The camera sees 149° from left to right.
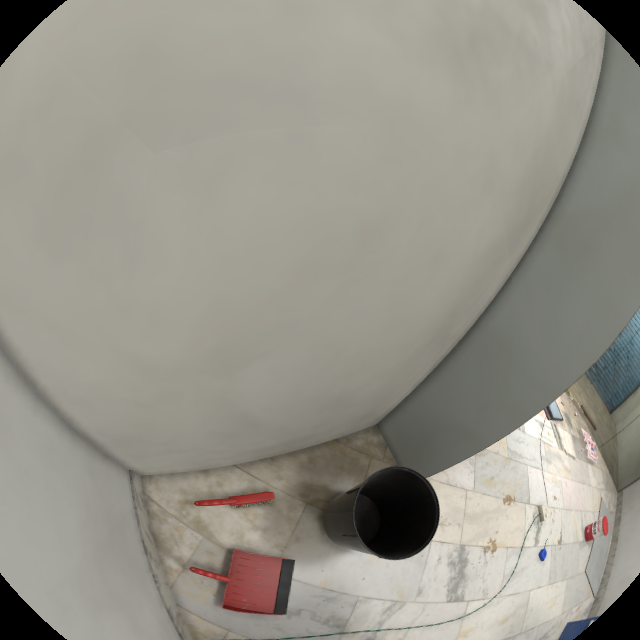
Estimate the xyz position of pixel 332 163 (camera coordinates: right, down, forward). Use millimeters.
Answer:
(12, -146, 197)

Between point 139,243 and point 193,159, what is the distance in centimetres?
9.1

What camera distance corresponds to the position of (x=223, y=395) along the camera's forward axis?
15.95 inches

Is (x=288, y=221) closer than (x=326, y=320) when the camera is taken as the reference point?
Yes

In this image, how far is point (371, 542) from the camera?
0.65 meters

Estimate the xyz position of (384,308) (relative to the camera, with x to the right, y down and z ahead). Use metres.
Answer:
(0.108, -0.019, 0.402)

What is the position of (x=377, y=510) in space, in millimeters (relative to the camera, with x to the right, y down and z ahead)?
(236, 781, 778)

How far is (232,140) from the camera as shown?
0.15 metres

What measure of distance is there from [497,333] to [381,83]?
0.70 metres

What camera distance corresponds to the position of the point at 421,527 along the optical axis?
0.54 m

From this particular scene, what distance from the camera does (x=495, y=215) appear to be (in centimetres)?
33.7

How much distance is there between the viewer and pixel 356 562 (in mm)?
594

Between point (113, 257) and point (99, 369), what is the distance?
19.0 centimetres

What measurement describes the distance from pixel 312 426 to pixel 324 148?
73.1 cm

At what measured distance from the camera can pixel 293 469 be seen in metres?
0.84

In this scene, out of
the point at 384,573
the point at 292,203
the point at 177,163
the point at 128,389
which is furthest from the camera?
the point at 384,573

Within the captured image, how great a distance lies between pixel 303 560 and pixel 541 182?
1.29m

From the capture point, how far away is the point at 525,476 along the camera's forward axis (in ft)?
3.32

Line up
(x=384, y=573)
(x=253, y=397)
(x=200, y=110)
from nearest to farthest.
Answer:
(x=200, y=110) < (x=253, y=397) < (x=384, y=573)

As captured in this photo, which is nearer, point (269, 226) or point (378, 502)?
point (269, 226)

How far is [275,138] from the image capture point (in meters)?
0.16

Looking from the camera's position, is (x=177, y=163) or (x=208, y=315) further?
(x=208, y=315)

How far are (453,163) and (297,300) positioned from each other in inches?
10.77
